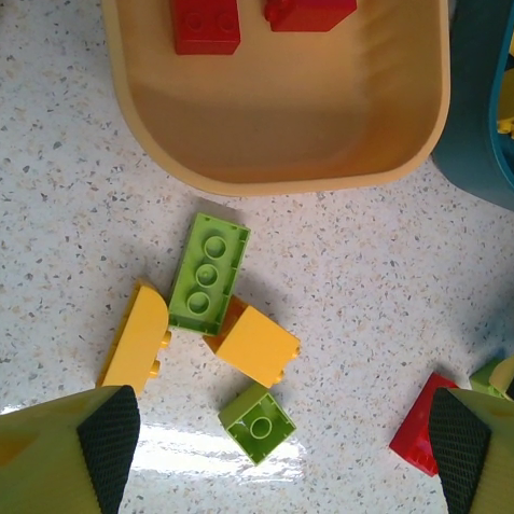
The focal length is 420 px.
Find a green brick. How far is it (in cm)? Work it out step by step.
Position in the image: (217, 241)
Opposite edges: (190, 330), (223, 221)
Size in pixels = sqrt((223 - 190)^2 + (330 - 221)^2) = 114 px
Physical size: about 6.3 cm
Distance = focal length * physical size / size in pixels = 420 * 6.3 / 114 = 23.2 cm
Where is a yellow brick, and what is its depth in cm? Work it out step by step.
Position in the image: (252, 342)
Opposite edges: (236, 367), (269, 319)
Size in pixels = sqrt((269 - 236)^2 + (367 - 319)^2) = 58 px
Physical size: about 3.1 cm
Distance = focal length * physical size / size in pixels = 420 * 3.1 / 58 = 22.4 cm
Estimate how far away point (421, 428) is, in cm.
29.0
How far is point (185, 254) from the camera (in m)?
0.224
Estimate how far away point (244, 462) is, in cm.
26.2
